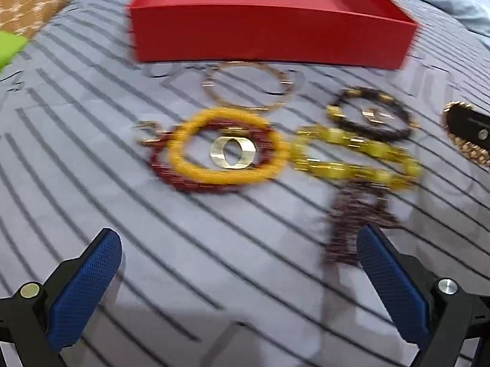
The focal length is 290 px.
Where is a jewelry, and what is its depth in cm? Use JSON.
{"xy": [208, 83], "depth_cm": 20.9}
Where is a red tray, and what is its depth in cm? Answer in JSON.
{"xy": [177, 21], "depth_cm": 19.3}
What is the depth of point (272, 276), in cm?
12.5
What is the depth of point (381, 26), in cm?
19.5
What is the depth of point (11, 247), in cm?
11.7
